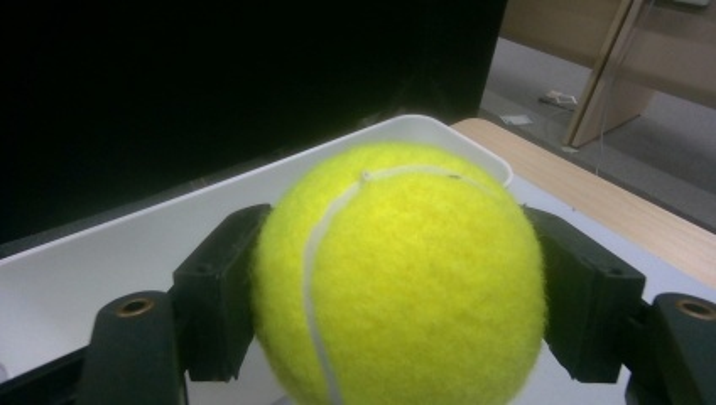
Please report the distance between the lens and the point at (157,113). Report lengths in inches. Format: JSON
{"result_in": 39.9}

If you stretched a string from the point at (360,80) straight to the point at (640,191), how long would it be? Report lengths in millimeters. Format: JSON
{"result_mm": 1151}

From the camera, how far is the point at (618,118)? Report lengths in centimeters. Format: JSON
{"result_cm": 169.3}

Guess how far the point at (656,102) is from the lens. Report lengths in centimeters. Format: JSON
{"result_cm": 193.1}

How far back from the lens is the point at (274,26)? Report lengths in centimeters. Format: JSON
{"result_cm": 103.4}

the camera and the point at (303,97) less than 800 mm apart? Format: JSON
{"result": false}

